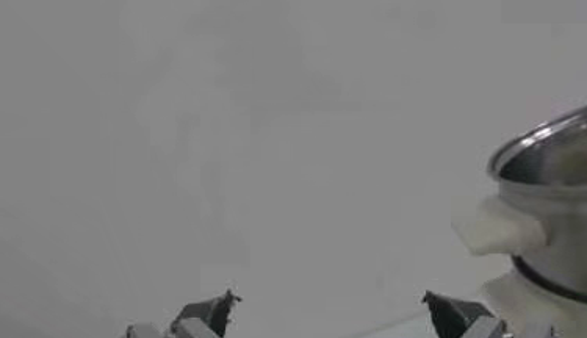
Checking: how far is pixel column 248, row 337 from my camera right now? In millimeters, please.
Its depth is about 687 millimeters.
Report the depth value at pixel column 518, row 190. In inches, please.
Around 12.4 inches.
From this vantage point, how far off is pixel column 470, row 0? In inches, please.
I'd say 24.2 inches.
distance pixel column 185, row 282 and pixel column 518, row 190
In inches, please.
It comes to 18.5 inches.
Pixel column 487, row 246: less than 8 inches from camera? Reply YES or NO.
NO
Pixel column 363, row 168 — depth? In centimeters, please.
The depth is 65.0 centimeters.
